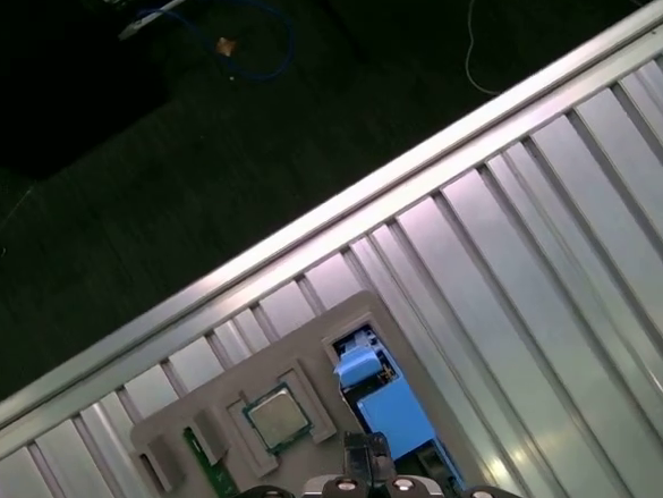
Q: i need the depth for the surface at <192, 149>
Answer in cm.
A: 117.4 cm
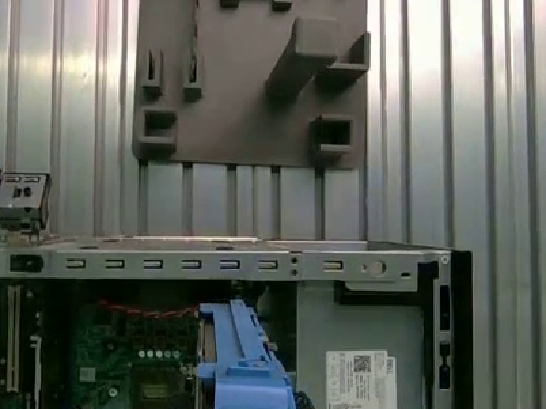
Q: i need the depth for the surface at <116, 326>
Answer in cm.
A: 44.8 cm
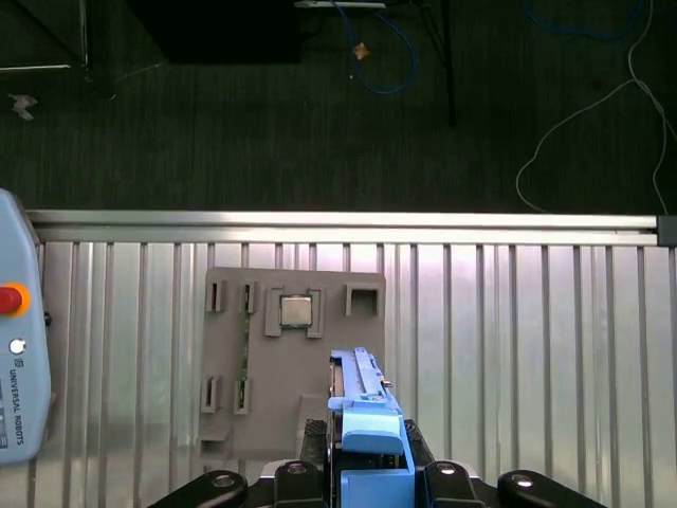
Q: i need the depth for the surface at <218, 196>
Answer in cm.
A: 130.7 cm
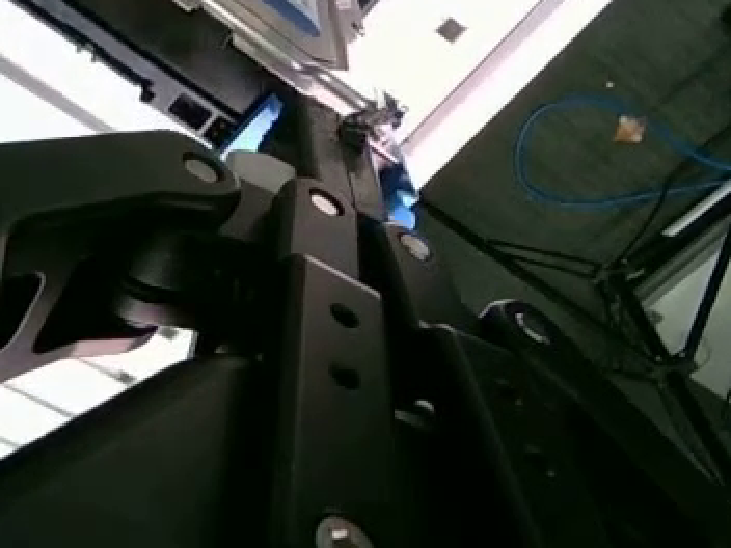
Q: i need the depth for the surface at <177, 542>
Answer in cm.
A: 6.6 cm
